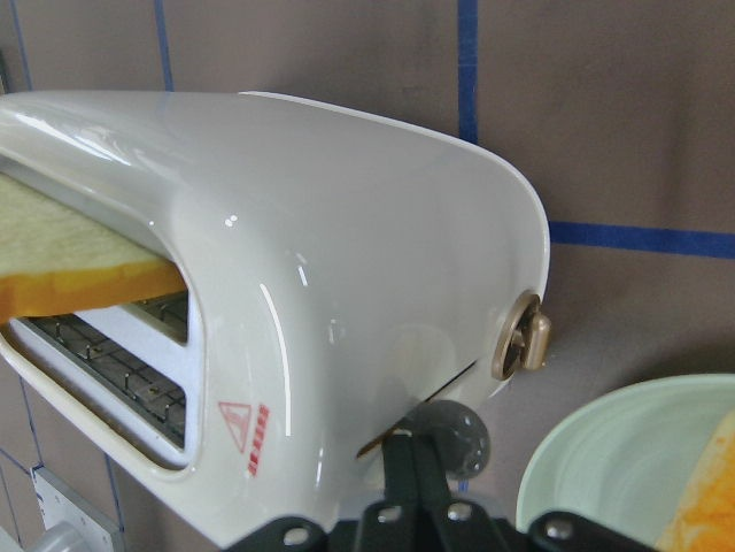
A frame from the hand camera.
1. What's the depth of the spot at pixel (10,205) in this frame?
~17.7 cm
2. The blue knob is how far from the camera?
Blue knob not found
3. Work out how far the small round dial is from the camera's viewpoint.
~21.6 cm
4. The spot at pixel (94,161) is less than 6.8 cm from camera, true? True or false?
False
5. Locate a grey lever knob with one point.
(461,439)
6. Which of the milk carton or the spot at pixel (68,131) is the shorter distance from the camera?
Not in view
